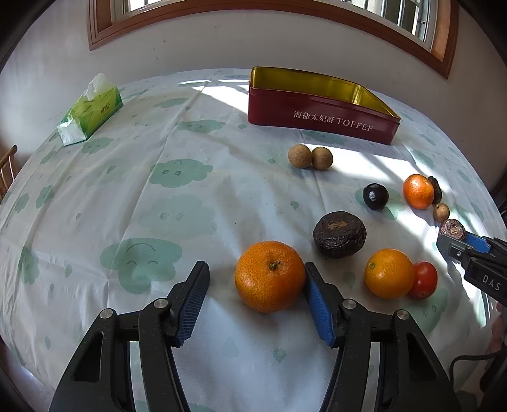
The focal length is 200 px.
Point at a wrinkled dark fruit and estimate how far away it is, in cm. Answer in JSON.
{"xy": [340, 232], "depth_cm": 11.6}
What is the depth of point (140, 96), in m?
0.341
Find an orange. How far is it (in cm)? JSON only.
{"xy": [270, 276], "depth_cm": 9.5}
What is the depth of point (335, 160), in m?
0.204
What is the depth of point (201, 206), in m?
0.156
